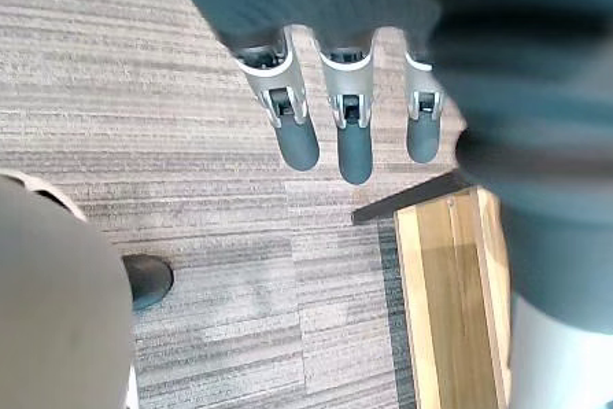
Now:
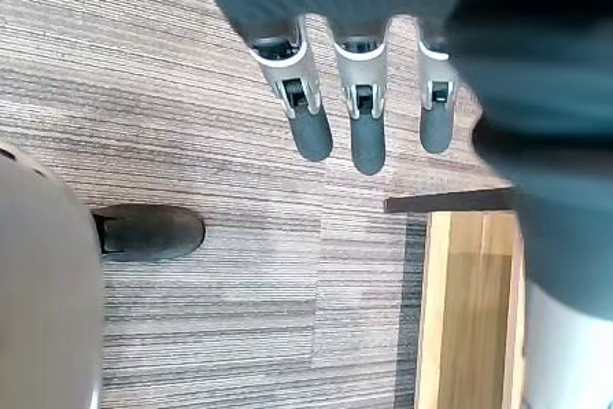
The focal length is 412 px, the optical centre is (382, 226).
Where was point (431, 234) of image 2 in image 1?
[400, 234]
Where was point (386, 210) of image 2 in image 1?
[354, 222]
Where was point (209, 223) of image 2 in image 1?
[176, 266]
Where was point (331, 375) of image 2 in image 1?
[329, 398]
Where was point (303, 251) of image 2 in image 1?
[278, 278]
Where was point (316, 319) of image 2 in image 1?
[303, 343]
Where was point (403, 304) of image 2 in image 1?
[390, 312]
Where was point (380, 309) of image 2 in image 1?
[368, 321]
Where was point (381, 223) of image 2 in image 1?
[352, 235]
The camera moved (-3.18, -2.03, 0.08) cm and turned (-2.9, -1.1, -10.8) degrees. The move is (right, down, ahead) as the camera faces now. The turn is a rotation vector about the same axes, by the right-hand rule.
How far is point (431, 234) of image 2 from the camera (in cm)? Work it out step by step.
Same point in image 1: (400, 234)
Lens distortion: small
Without the rotation = (400, 234) rotated by (2.9, 1.1, 10.8) degrees = (408, 217)
Shift in x = 408 - 431 = -23 px
Pixels from centre = 408 - 382 = 26 px
Depth = (focal length * move right - pixels from centre * move ahead) / shift = (412 * (-3.18) - 26 * 0.08) / (-23) = (-1310.16 - 2.08) / (-23) = -1312.24 / (-23) = 57.1 cm
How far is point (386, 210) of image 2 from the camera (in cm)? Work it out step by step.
Same point in image 1: (354, 222)
Lens distortion: small
Without the rotation = (354, 222) rotated by (2.9, 1.1, 10.8) degrees = (365, 197)
Shift in x = 365 - 386 = -21 px
Pixels from centre = 365 - 382 = -17 px
Depth = (focal length * move right - pixels from centre * move ahead) / shift = (412 * (-3.18) - (-17) * 0.08) / (-21) = (-1310.16 - (-1.36)) / (-21) = -1308.8 / (-21) = 62.3 cm
